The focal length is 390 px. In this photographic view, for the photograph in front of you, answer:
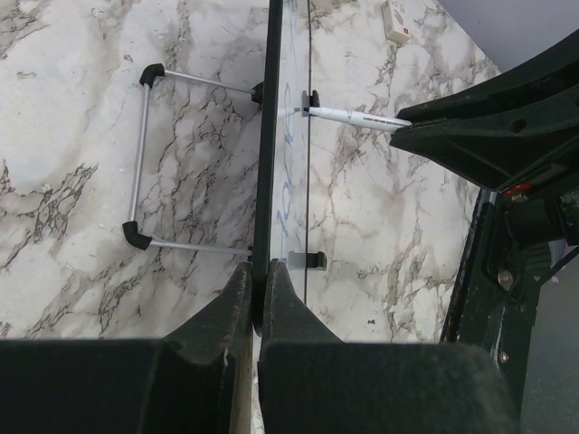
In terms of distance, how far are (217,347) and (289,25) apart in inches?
6.39

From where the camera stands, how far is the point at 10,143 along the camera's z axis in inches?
10.51

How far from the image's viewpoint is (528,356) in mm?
496

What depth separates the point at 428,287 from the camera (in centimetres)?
44.2

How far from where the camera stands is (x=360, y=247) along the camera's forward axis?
0.41 m

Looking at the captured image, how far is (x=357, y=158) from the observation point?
0.44 metres

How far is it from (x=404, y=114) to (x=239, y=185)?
153 millimetres

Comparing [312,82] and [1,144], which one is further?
[312,82]

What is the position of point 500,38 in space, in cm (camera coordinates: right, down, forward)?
(34.7, -29.4, 65.0)

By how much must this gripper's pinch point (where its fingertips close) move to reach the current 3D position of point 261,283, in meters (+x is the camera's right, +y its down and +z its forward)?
(0.002, -0.001, -0.031)

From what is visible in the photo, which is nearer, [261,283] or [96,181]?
[261,283]

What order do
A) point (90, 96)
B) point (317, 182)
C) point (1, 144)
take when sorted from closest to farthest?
point (1, 144) < point (90, 96) < point (317, 182)

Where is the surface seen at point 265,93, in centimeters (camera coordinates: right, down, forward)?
(-0.9, -4.6, 14.7)

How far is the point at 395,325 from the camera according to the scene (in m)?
0.40

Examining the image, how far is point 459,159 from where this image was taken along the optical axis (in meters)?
0.26

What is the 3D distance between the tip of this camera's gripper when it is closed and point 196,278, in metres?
0.18

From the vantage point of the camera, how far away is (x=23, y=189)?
26.4 cm

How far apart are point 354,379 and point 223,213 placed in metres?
0.31

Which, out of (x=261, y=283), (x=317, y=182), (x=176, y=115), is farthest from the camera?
(x=317, y=182)

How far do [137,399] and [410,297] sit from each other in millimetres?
424

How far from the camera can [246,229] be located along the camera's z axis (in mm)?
344

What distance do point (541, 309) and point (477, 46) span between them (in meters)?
0.42

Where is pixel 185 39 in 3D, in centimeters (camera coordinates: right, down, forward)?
(-9.7, -16.5, 36.1)

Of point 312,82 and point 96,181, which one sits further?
point 312,82

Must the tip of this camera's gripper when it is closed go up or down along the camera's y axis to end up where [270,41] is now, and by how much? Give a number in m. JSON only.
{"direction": "up", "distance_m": 0.091}

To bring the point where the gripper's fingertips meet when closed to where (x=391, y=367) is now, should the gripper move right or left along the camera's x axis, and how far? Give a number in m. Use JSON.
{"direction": "right", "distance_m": 0.019}

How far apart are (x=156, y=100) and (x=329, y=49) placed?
0.23m
